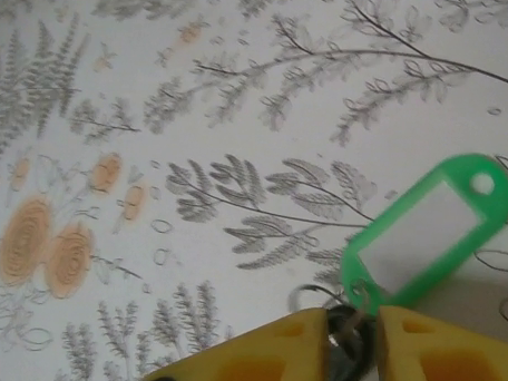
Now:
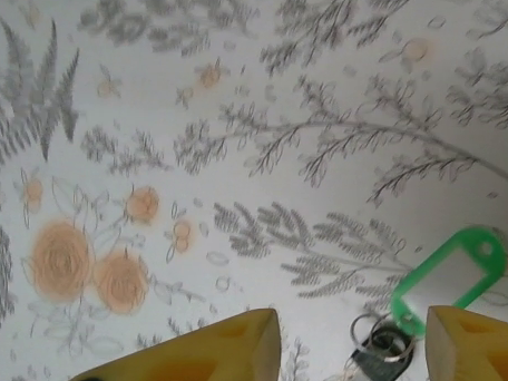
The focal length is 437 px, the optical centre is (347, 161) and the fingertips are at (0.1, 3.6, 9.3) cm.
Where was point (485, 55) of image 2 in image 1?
out of view
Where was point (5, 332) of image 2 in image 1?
out of view
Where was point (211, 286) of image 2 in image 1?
[149, 260]
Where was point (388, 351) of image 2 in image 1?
[336, 341]
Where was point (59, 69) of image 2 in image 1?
[70, 53]
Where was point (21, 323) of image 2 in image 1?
out of view
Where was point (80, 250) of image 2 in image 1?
[42, 226]
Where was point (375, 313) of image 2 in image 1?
[326, 288]
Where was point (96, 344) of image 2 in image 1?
[30, 335]
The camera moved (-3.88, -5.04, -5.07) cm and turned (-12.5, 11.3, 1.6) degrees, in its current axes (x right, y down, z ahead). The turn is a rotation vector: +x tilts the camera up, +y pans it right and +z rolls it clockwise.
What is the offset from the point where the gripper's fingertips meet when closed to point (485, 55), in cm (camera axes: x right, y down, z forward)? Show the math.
In image 1: out of view, so can't triangulate
Depth by eye ≈ 16.7 cm
Right of the camera = (x - centre x) * depth / focal length = (485 - 347) * 16.7 / 437 = 5.3 cm
Down from the camera = (y - centre y) * depth / focal length = (55 - 161) * 16.7 / 437 = -4.1 cm
From the fingertips = (right, down, depth) - fingertips = (5.3, -4.1, 16.7) - (0.1, 3.6, 9.3) = (5.2, -7.7, 7.4) cm
Between the fingers? no
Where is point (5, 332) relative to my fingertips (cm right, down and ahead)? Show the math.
In image 1: out of view, so can't triangulate
Depth by eye ≈ 22.7 cm
Right of the camera ≈ -18.1 cm
Down from the camera ≈ 9.0 cm
From the fingertips = (right, down, depth) - fingertips = (-18.1, 9.0, 22.7) - (0.1, 3.6, 9.3) = (-18.2, 5.4, 13.4) cm
Between the fingers? no
